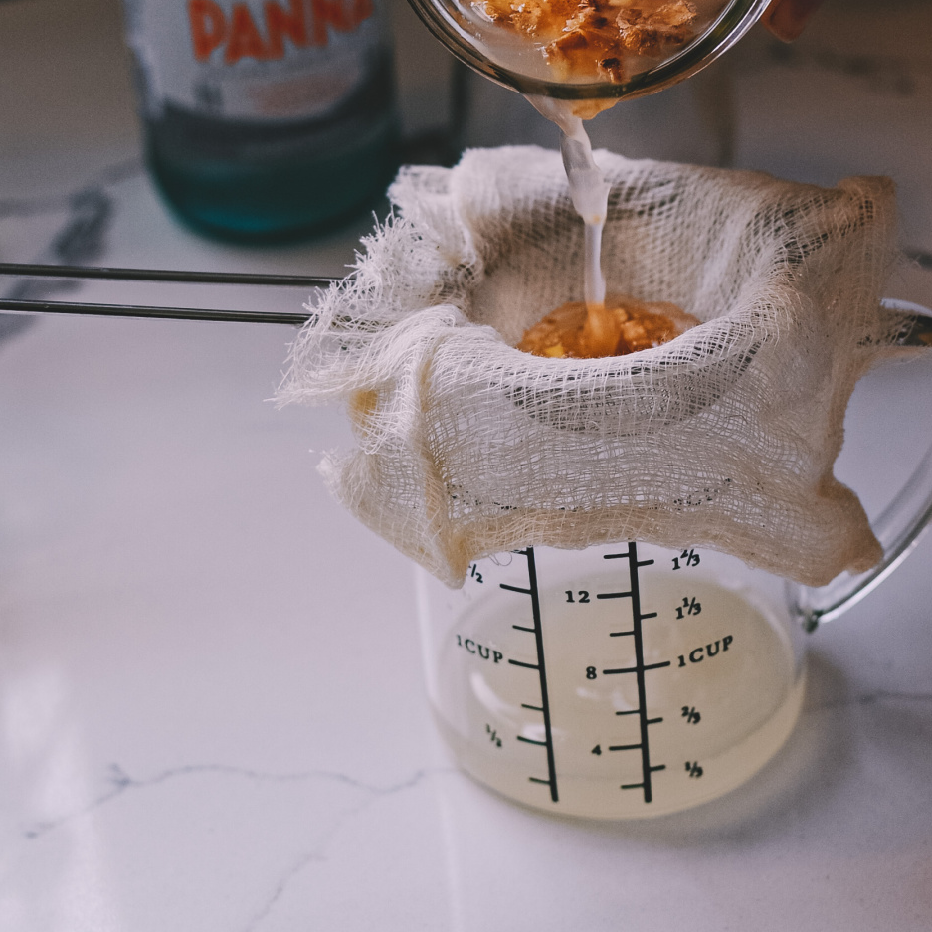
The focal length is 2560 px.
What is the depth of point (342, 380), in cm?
57.7
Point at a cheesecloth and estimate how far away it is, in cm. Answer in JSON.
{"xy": [605, 416], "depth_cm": 55.4}
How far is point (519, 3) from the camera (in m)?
0.587
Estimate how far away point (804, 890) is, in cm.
61.3
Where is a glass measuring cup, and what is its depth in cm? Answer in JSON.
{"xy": [654, 648], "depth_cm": 61.9}
